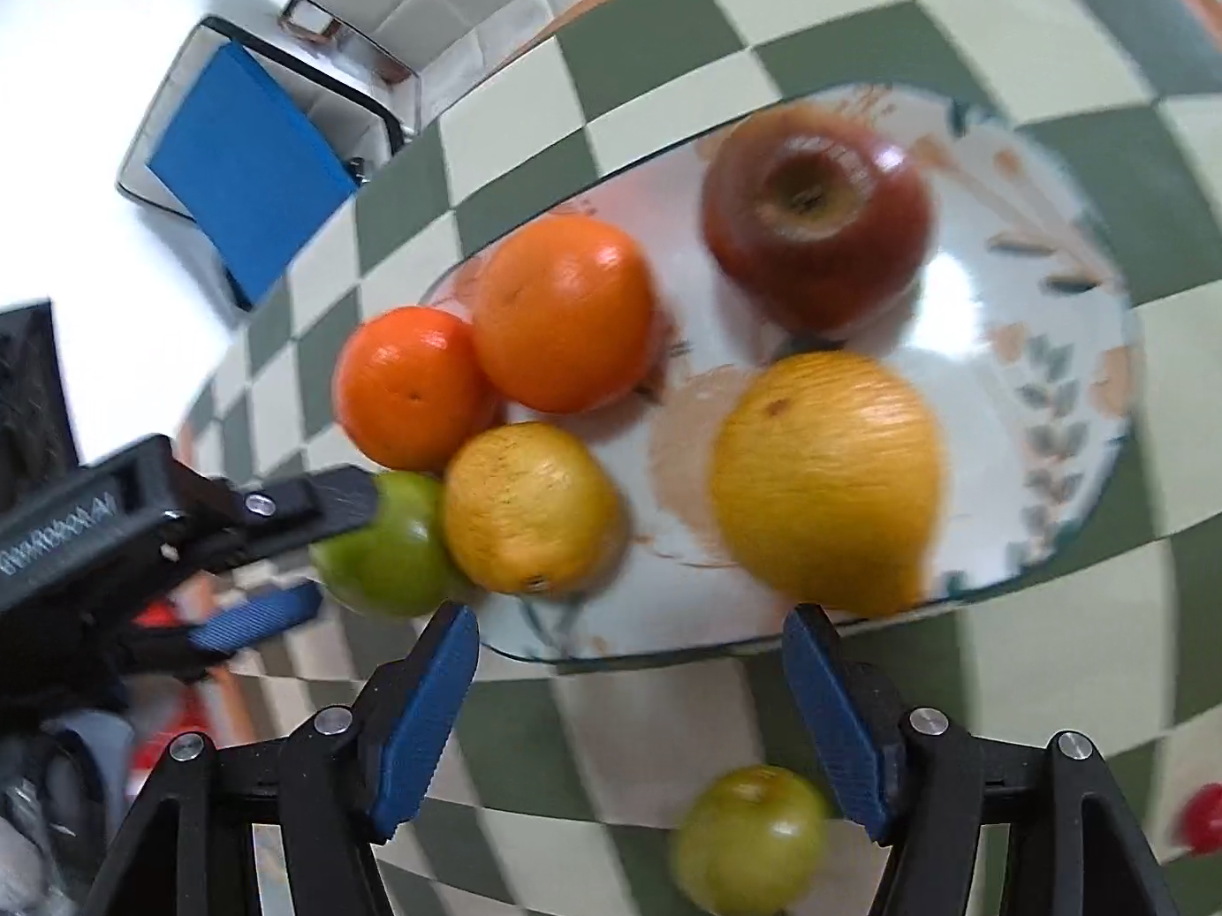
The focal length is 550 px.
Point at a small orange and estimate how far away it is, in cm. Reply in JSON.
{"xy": [565, 321], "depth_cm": 15.0}
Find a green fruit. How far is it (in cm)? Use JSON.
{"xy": [747, 848], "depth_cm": 13.8}
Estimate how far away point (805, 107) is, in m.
0.11
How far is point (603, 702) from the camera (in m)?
0.21
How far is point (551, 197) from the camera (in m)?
0.22
